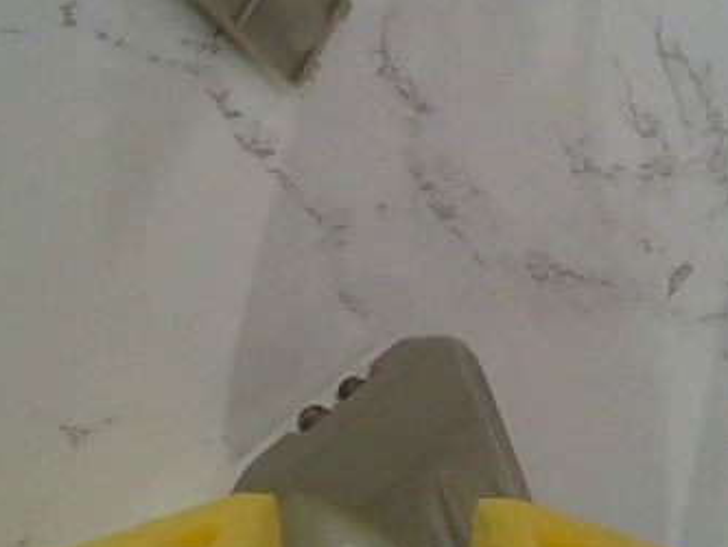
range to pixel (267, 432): 12 centimetres.
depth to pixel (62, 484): 10 centimetres.
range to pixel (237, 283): 12 centimetres.
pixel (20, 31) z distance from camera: 10 centimetres.
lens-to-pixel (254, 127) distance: 12 centimetres.
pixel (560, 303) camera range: 17 centimetres.
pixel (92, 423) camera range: 10 centimetres.
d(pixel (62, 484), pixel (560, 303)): 11 centimetres.
